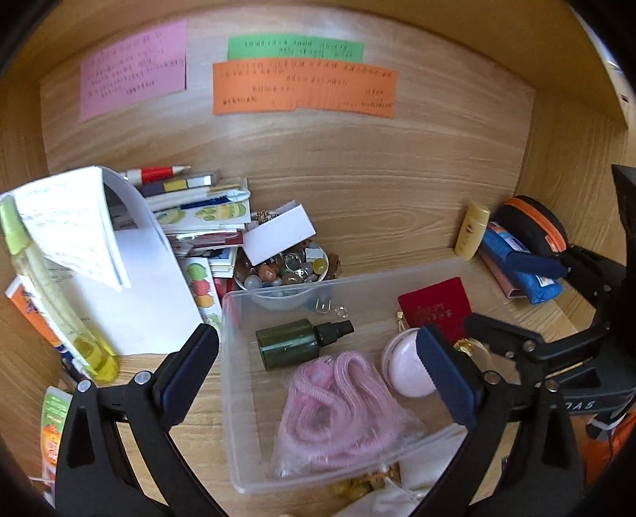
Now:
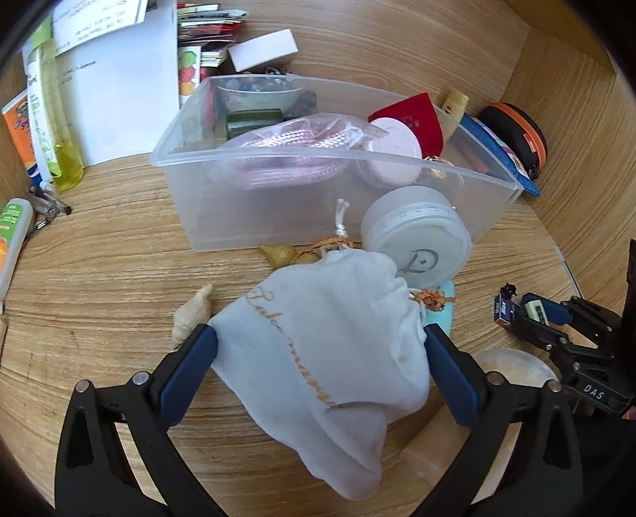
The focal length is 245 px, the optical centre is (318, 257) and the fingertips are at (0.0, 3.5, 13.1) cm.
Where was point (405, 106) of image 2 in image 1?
[433, 293]
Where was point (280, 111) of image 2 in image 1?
[309, 325]
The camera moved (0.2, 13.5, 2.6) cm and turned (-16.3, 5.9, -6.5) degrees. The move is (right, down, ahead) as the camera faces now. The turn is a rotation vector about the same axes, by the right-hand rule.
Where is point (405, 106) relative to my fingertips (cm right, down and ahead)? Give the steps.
Same point in image 1: (433, 293)
Lens distortion: too large to triangulate
Depth by eye ≈ 20.0 cm
Right of the camera ≈ 8.8 cm
Down from the camera ≈ -15.1 cm
Offset = (right, down, depth) - fingertips = (8.8, -15.1, 20.0) - (0.0, 3.5, 13.1) = (8.8, -18.6, 6.9) cm
Is that point where the fingertips would close? no
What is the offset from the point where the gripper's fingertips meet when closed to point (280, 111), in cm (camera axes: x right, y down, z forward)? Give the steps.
Same point in image 1: (309, 325)
Lens distortion: too large to triangulate
Depth by eye ≈ 19.9 cm
Right of the camera ≈ -3.6 cm
Down from the camera ≈ -13.6 cm
Offset = (right, down, depth) - fingertips = (-3.6, -13.6, 19.9) - (0.0, 3.5, 13.1) = (-3.6, -17.1, 6.8) cm
Is that point where the fingertips would close? no
